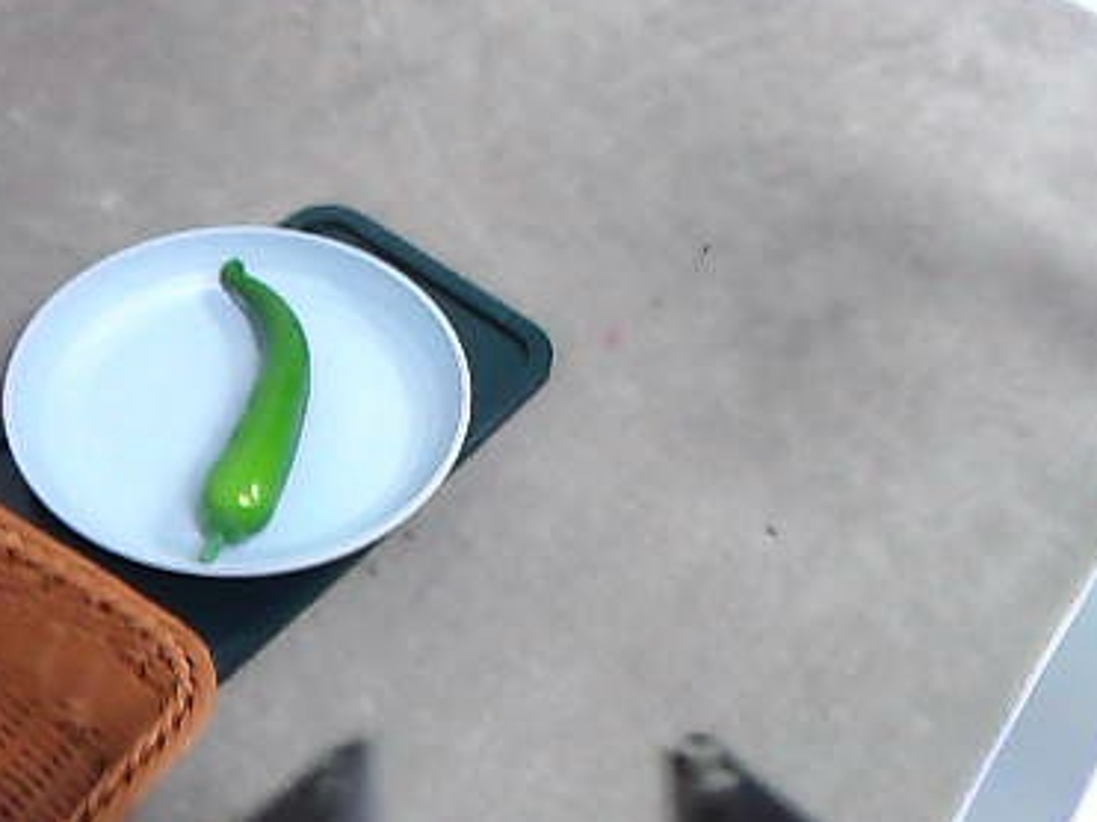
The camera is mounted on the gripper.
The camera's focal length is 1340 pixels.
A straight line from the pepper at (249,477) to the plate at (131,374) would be 10.0 centimeters long.
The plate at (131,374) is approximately 20.4 centimeters in width.
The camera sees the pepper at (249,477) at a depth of 56.9 centimeters.
